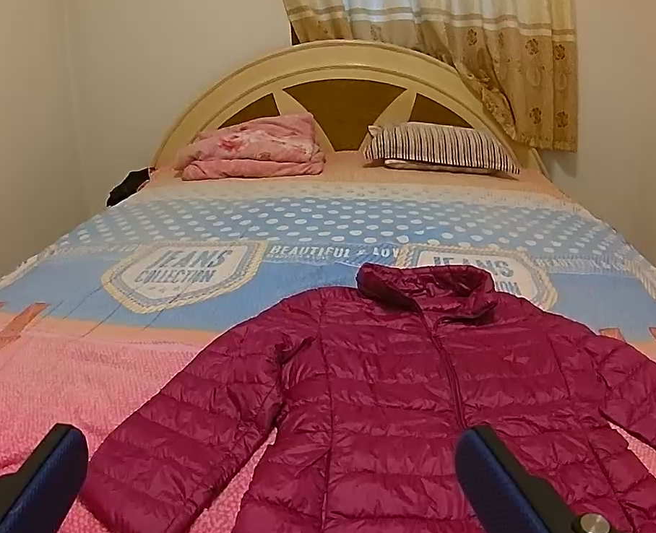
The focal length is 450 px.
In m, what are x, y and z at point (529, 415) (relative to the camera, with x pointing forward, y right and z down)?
(0.447, 0.232, 0.162)

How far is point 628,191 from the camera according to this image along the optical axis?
1997 millimetres

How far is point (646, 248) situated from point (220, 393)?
2.329m

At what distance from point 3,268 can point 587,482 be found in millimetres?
2174

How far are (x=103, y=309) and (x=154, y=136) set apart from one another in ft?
5.611

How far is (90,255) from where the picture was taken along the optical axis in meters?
0.945

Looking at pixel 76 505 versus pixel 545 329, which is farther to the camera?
pixel 545 329

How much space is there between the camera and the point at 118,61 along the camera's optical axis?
201.0 centimetres

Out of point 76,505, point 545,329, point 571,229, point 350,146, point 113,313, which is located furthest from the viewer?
point 350,146

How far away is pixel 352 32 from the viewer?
189.4cm

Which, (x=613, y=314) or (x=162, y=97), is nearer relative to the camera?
(x=613, y=314)

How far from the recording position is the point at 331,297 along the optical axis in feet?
2.258

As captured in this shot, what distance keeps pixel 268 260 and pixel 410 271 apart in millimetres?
294

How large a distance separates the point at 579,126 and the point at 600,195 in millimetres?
384

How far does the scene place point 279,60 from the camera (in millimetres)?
1939

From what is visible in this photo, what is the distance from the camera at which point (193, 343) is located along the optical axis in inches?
24.56

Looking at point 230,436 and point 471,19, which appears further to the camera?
point 471,19

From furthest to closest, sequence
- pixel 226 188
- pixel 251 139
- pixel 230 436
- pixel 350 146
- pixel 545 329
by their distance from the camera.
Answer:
pixel 350 146 > pixel 251 139 > pixel 226 188 > pixel 545 329 > pixel 230 436

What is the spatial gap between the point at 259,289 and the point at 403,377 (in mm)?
346

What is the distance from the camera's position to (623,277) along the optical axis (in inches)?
33.11

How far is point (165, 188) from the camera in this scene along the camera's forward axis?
153.3 centimetres

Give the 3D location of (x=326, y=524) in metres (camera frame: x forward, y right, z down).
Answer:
(0.336, 0.004, 0.220)

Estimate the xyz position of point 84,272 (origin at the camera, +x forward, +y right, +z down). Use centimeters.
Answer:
(85.9, -52.2, 0.7)
